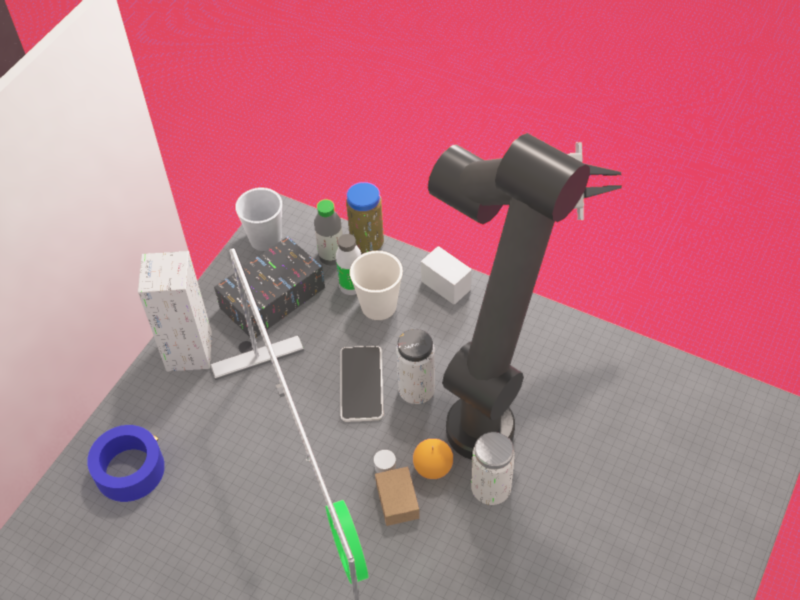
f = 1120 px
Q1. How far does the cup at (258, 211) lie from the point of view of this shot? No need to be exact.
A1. That's 2.1 m.

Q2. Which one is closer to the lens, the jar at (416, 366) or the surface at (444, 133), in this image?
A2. The jar at (416, 366), it seems.

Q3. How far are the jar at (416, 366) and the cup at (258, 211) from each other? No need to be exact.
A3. I get 0.5 m.

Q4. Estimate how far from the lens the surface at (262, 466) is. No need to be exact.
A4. Its depth is about 1.8 m.

